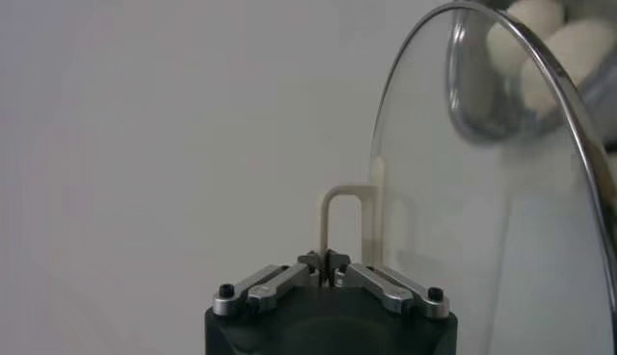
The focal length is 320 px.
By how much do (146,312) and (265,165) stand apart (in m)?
0.365

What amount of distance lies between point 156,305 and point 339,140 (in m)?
0.470

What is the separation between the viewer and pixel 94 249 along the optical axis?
0.595m

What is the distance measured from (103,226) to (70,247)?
2.99 inches

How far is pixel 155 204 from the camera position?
592 millimetres

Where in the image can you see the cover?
(482, 221)

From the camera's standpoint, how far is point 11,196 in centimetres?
58.7

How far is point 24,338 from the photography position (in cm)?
60.0

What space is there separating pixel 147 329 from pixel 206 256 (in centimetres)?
18.7

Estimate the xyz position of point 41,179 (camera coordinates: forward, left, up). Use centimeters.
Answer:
(58.7, 50.2, -0.2)

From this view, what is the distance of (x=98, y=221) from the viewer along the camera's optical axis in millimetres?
592

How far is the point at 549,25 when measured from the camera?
0.282 m

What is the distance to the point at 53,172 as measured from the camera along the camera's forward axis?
58.7 centimetres

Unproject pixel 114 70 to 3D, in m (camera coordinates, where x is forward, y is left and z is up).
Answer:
(0.578, 0.360, 0.198)

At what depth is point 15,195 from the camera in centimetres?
58.8
